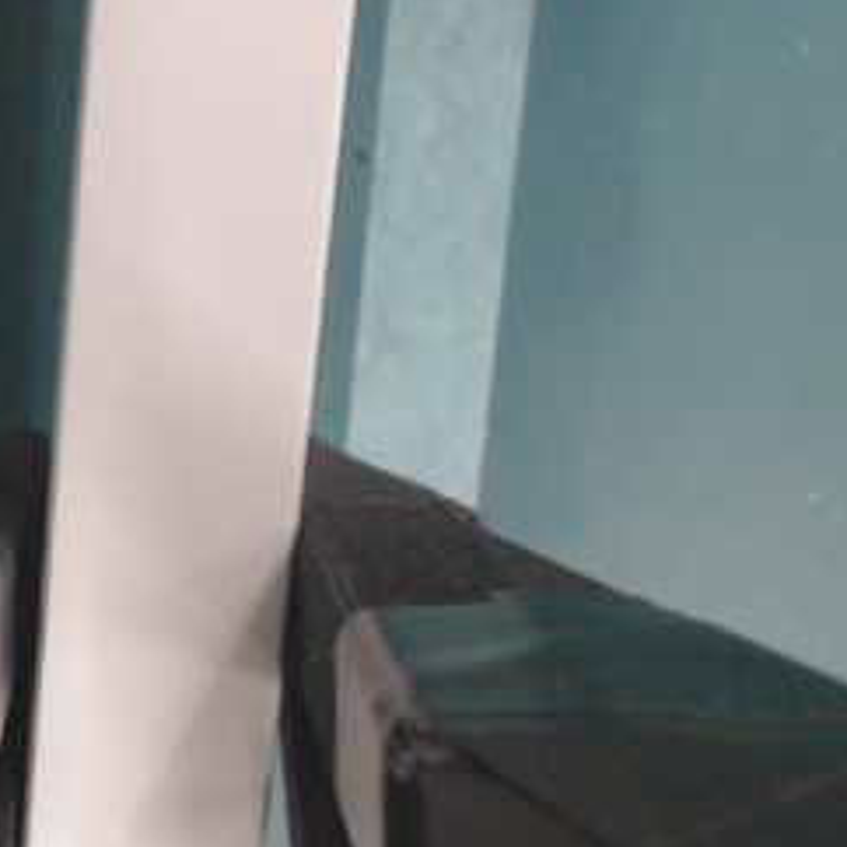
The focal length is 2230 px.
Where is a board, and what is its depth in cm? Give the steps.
Position in the image: (229, 92)
Edge pixels: (64, 347), (315, 367)
Size in pixels = √((315 − 64)² + (367 − 347)²) = 252 px
Real size ≈ 1.4 cm
Depth = focal length × real size ÷ size in pixels = 2230 × 1.4 ÷ 252 = 12.4 cm
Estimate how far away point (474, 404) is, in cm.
16.6
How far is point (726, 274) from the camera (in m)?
0.167
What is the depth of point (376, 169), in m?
0.159
